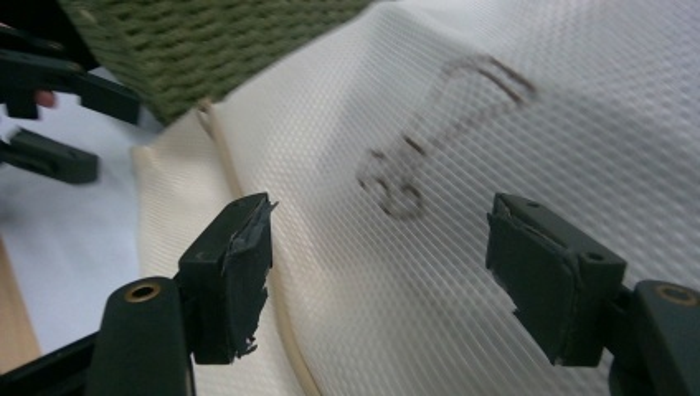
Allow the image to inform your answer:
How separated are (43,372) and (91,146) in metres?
0.331

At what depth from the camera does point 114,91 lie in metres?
0.253

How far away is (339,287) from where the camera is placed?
0.643ft

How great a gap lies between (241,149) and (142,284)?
20.4 centimetres

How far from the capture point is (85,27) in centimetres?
35.6

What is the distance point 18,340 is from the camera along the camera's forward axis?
0.206m

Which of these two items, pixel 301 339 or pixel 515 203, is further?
pixel 301 339

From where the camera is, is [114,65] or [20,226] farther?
[114,65]

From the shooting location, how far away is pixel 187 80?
0.985 feet

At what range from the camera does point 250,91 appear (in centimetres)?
30.4

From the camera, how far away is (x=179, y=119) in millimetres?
311

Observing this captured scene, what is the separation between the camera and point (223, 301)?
72 mm

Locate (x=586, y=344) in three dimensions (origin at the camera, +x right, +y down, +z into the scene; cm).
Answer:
(4.8, 3.0, 7.2)

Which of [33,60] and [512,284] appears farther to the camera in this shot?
[33,60]

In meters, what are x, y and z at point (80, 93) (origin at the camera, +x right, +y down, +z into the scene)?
(-0.185, -0.072, 0.244)

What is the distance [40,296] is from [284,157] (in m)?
0.176
